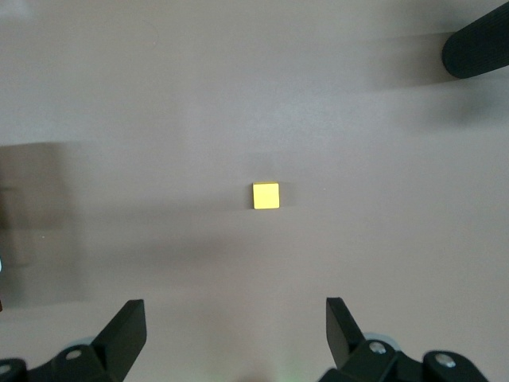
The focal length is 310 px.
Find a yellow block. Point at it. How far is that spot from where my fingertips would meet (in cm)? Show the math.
Where the fingertips would meet: pixel (236, 304), depth ≈ 16.4 cm
Yellow block: pixel (266, 195), depth ≈ 62.2 cm
Forward = object depth - fingertip depth = 62.2 - 16.4 = 45.8 cm
Right of the fingertips ≈ 3.0 cm
Down from the fingertips ≈ -5.3 cm
Distance = √(forward² + right² + down²) = √(45.8² + 3.0² + (-5.3)²) = 46.2 cm
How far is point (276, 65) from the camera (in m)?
0.631
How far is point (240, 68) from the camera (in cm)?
63.1
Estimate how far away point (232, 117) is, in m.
0.644
